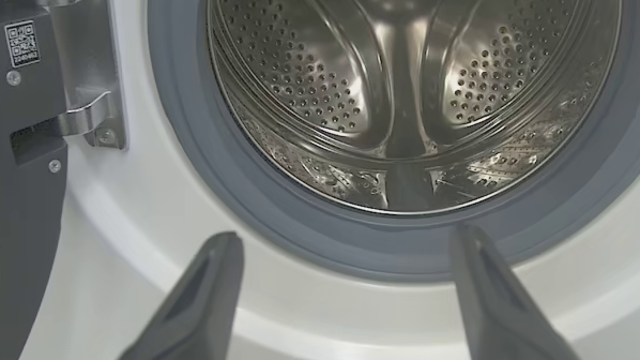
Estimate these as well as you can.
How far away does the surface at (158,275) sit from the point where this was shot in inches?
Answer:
15.2 inches
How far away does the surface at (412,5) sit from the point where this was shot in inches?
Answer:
23.0 inches
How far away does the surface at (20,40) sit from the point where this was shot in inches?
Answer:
9.9 inches
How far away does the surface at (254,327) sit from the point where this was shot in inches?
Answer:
16.4 inches
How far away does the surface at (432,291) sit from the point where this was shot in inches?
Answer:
15.8 inches
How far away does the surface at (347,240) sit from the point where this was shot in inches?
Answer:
15.3 inches
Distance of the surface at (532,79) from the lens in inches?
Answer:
24.0 inches
